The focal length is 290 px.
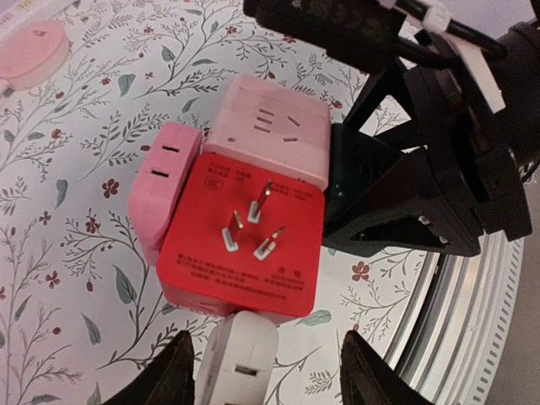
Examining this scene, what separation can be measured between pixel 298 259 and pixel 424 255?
20.9 centimetres

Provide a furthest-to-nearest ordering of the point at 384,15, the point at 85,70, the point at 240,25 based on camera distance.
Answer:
the point at 240,25 > the point at 85,70 > the point at 384,15

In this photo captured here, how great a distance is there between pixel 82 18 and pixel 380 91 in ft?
1.33

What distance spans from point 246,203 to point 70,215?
184 millimetres

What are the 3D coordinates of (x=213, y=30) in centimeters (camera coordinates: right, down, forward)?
(-6.8, -21.0, 31.5)

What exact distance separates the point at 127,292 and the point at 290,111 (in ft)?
0.57

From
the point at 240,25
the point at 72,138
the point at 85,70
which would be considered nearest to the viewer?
the point at 72,138

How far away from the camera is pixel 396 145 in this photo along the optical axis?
16.9cm

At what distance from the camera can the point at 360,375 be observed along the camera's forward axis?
78mm

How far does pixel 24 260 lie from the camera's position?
183 millimetres

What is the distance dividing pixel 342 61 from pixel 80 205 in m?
0.23

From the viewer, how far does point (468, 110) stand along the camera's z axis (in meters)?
0.08

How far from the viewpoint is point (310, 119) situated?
145 millimetres

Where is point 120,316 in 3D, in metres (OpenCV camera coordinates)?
(-0.112, 0.090, 0.187)

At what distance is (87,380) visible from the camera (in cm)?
16.2

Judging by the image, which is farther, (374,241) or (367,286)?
(367,286)

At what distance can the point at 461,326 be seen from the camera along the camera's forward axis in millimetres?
232

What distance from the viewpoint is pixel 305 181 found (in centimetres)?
12.9

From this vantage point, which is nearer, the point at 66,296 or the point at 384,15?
the point at 384,15

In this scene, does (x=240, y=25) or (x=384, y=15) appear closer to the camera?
(x=384, y=15)

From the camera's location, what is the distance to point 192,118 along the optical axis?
262 millimetres

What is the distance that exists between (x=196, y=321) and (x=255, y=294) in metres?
0.13

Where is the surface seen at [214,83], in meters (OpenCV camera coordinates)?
(-0.055, -0.120, 0.282)
